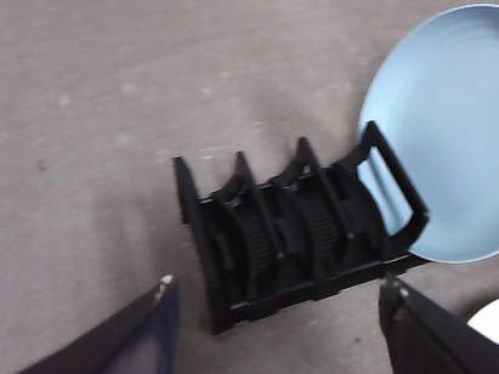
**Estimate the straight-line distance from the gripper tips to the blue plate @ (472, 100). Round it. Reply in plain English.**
Approximately 15 inches.

